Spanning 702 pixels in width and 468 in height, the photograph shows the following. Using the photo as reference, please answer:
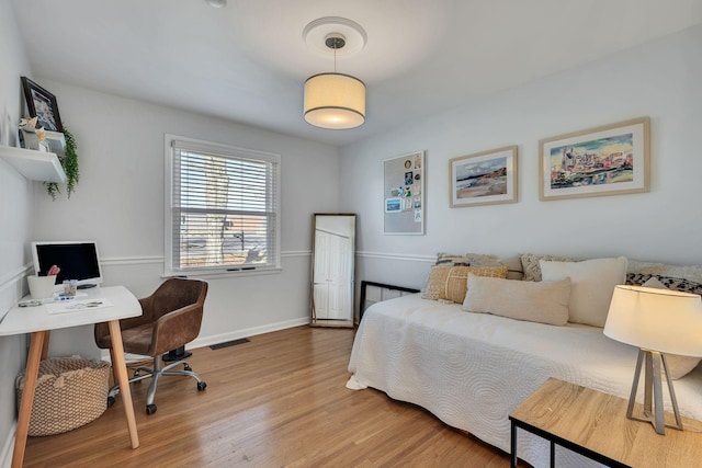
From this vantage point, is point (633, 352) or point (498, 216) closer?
point (633, 352)

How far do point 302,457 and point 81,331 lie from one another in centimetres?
231

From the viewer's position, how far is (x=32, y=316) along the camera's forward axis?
165 cm

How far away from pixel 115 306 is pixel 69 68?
6.29ft

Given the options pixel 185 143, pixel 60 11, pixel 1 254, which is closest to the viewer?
pixel 1 254

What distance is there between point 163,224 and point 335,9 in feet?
8.27

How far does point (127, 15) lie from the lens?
1901mm

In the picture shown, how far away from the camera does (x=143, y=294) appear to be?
309cm

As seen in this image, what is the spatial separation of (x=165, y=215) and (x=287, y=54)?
2.00 meters

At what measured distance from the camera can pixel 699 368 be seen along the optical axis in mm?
1531

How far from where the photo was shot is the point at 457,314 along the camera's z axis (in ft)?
7.63

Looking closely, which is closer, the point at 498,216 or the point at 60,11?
the point at 60,11

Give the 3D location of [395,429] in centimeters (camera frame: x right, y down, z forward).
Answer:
(27, 120, 200)

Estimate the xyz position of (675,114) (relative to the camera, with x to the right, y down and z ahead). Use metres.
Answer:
(2.06, -0.76, 2.07)

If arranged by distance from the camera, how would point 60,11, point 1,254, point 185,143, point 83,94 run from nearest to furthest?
point 1,254 → point 60,11 → point 83,94 → point 185,143

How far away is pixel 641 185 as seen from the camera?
7.18 feet

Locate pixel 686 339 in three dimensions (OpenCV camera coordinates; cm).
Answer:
(105, 33, 102)

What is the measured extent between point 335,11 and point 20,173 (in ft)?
7.09

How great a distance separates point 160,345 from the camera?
2199 mm

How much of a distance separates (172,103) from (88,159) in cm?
89

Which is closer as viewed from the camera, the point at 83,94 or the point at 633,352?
the point at 633,352

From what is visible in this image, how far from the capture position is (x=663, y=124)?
2.12m

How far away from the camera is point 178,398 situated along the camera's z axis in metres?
2.35
